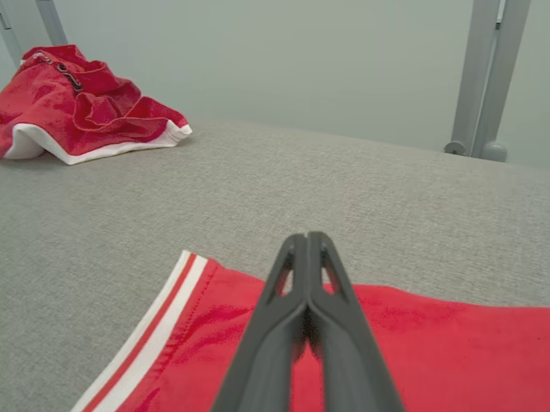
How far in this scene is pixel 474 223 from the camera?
276mm

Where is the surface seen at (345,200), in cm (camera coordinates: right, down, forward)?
(5.7, -0.4, 31.4)

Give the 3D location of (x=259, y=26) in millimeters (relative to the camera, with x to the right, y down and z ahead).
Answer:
(-28, -343, 757)

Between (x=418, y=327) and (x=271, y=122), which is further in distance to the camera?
(x=271, y=122)

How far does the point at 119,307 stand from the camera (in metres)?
0.247

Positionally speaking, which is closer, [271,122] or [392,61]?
[392,61]

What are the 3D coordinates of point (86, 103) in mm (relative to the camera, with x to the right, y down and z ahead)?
(-198, -108, 424)

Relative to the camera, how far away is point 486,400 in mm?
148

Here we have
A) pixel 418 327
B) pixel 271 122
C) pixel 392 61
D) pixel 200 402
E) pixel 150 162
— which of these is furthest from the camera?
pixel 271 122

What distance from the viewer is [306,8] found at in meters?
0.694

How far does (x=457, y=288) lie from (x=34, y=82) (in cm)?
48.9

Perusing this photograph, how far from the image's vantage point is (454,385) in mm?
155

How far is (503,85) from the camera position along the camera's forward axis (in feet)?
1.998

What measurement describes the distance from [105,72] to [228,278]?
34.8cm

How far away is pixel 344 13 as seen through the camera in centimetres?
66.8

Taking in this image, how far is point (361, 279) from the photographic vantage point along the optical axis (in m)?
0.240

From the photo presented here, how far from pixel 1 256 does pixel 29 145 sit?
0.506 feet

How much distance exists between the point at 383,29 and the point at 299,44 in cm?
15.9

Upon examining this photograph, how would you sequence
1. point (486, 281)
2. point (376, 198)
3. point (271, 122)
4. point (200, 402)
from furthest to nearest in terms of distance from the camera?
point (271, 122)
point (376, 198)
point (486, 281)
point (200, 402)

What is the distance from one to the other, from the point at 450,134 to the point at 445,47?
0.150m

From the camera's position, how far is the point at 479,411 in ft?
0.474

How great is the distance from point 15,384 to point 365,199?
25.8cm

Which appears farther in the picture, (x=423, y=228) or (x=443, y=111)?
(x=443, y=111)
